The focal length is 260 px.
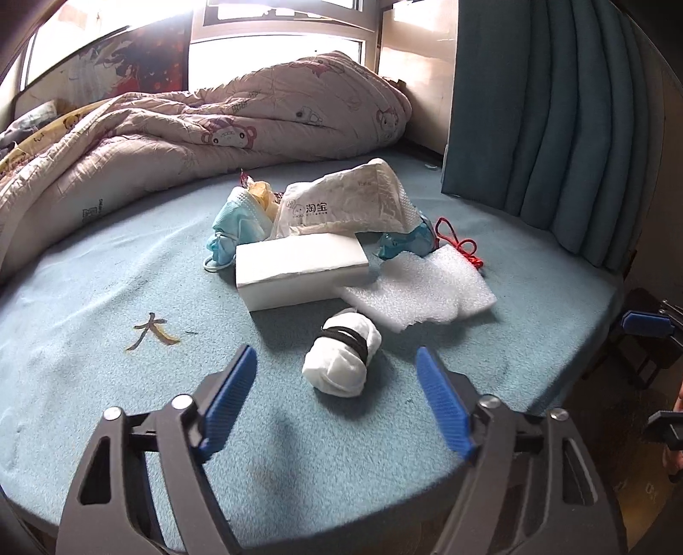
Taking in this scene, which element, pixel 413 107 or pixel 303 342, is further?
pixel 413 107

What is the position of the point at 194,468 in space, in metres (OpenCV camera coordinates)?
(-0.034, 0.043, 0.043)

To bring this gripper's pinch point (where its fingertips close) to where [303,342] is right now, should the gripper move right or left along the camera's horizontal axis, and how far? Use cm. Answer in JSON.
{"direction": "left", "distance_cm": 2.1}

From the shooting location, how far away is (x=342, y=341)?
0.421 feet

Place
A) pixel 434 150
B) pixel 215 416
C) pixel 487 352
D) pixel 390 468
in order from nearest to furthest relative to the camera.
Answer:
pixel 215 416
pixel 390 468
pixel 487 352
pixel 434 150

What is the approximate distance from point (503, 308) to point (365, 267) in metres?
0.125

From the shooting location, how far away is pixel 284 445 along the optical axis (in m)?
0.106

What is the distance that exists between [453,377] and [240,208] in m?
0.186

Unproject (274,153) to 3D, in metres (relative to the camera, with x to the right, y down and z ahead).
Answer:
(-0.125, -0.259, 0.463)

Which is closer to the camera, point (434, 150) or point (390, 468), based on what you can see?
point (390, 468)

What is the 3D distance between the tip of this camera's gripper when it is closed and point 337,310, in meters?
0.051

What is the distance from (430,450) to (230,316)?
0.486ft

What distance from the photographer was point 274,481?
91 millimetres

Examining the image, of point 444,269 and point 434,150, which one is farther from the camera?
point 434,150

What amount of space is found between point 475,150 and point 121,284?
0.491 metres

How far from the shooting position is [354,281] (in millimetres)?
165

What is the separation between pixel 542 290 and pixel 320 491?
0.848 ft

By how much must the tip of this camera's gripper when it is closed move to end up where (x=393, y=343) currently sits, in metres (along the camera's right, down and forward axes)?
(0.034, 0.002, 0.027)

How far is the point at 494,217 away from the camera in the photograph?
344 millimetres

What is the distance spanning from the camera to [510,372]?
0.453ft

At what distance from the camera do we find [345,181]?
0.551ft

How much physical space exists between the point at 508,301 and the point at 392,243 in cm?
11.4

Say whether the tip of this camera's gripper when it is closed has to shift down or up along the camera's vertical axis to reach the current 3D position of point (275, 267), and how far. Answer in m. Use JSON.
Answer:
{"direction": "up", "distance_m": 0.045}

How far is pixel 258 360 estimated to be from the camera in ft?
0.472

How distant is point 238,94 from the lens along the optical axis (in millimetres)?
418

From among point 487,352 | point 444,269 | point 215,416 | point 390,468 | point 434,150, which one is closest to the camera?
point 215,416

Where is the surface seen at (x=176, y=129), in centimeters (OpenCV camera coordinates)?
(-30.0, -28.8, 35.6)
